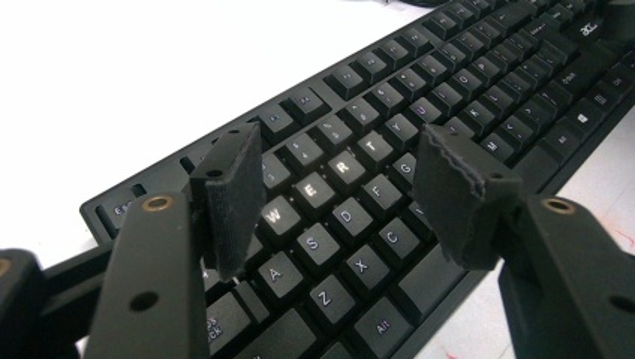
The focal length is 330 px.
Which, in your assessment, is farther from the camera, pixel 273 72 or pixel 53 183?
pixel 273 72

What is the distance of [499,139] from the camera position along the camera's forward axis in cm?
16.6

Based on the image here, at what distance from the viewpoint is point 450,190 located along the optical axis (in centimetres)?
8.6

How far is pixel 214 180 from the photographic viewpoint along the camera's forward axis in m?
0.077

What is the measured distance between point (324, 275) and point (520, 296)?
7.5cm

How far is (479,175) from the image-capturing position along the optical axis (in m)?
0.075

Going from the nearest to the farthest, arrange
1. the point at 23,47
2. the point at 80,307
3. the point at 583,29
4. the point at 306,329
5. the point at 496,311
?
the point at 80,307, the point at 306,329, the point at 496,311, the point at 23,47, the point at 583,29

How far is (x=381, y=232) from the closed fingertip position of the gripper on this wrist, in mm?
44

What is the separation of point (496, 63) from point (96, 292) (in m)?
0.222

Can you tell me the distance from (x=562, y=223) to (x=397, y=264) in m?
0.073

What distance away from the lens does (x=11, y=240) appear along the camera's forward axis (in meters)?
0.137

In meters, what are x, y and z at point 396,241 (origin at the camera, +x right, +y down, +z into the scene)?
(0.032, 0.026, 0.134)

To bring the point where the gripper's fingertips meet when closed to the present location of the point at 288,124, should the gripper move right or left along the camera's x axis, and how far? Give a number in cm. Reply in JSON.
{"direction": "left", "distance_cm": 1.9}

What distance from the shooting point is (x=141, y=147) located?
0.537 ft

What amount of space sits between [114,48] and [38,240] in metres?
0.120

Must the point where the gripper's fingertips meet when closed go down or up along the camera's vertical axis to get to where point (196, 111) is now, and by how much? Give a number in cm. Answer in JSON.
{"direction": "up", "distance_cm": 3.3}

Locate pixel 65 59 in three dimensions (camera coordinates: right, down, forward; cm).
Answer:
(-14.6, -7.0, 18.7)

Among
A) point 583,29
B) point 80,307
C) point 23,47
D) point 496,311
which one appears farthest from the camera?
point 583,29

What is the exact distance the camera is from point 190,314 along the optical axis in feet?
0.165

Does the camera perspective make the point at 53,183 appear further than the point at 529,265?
Yes

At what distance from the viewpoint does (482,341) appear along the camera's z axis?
137mm

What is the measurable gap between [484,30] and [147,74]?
20.9 cm

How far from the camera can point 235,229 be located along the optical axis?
3.28 inches

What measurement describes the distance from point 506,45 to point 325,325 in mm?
199

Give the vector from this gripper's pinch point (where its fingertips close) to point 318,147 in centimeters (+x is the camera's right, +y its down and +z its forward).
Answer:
(-0.4, -1.0, 4.3)

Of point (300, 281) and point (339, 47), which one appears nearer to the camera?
point (300, 281)

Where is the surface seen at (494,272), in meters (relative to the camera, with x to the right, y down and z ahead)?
(0.083, 0.044, 0.152)
